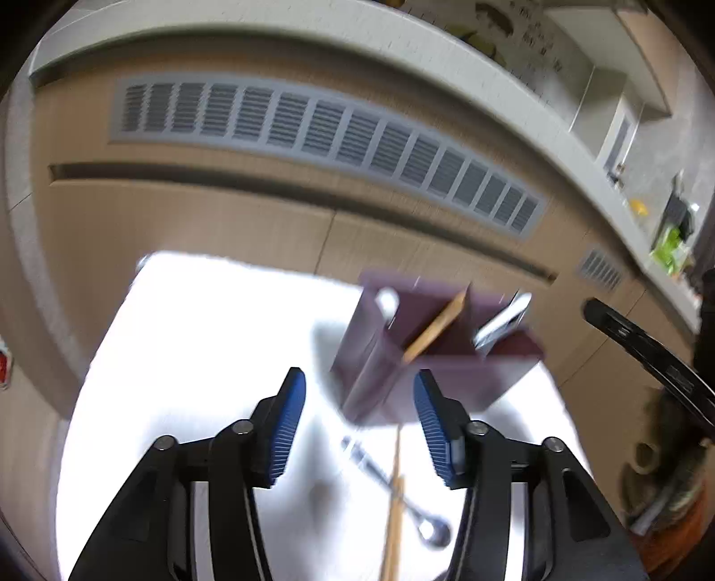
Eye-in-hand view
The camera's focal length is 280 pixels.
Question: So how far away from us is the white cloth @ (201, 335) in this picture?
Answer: About 23.0 centimetres

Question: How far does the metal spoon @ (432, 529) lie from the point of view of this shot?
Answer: About 16.1 centimetres

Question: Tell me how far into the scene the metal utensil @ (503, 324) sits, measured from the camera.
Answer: About 26.1 centimetres

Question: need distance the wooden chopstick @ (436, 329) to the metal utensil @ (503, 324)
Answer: About 8.9 centimetres

